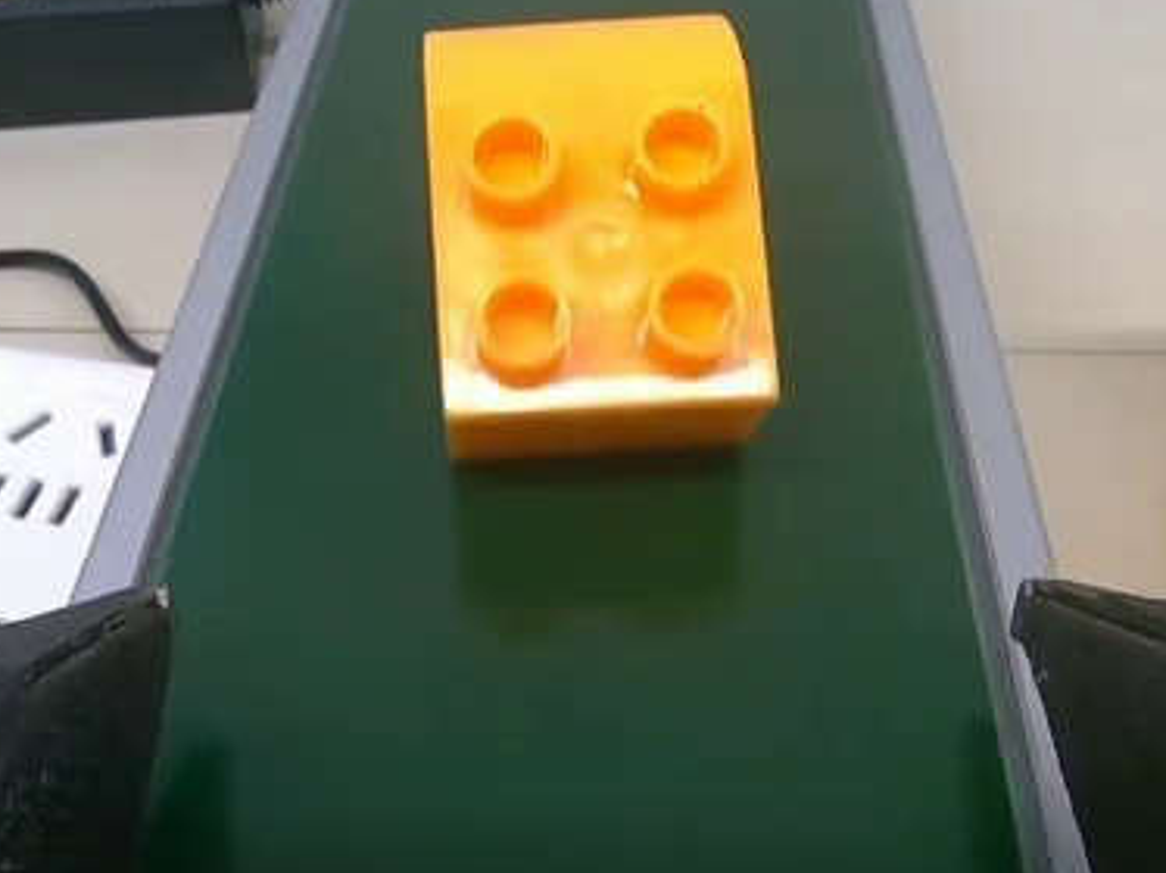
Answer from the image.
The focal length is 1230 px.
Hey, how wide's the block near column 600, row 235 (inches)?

Approximately 1.2 inches

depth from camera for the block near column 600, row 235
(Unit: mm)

Approximately 116 millimeters

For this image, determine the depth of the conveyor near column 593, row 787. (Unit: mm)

Approximately 105 millimeters

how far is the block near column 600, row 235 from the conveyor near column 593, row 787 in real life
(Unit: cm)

Approximately 5.1 centimeters

